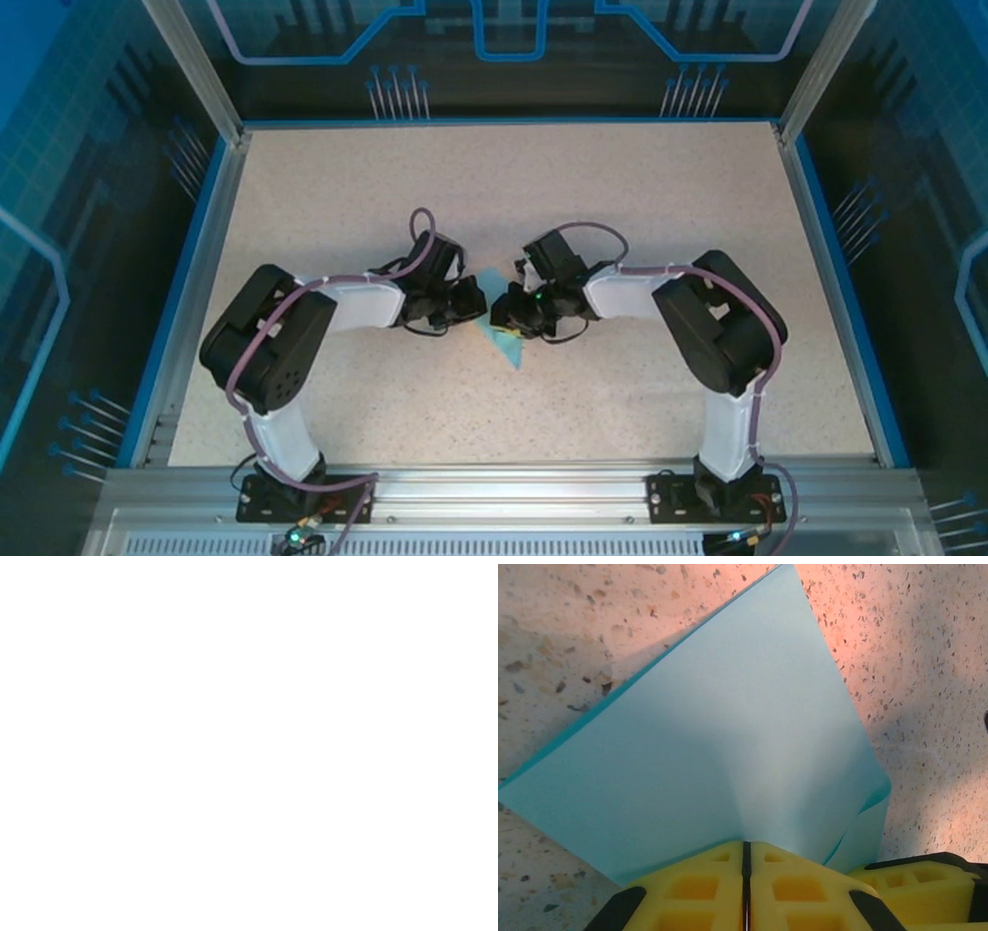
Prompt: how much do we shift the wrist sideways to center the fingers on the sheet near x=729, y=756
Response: Left by 0.005 meters

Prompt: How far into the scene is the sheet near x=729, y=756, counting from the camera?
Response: ~0.085 meters

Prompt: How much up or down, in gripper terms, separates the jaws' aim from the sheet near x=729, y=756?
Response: Up by 0.032 meters

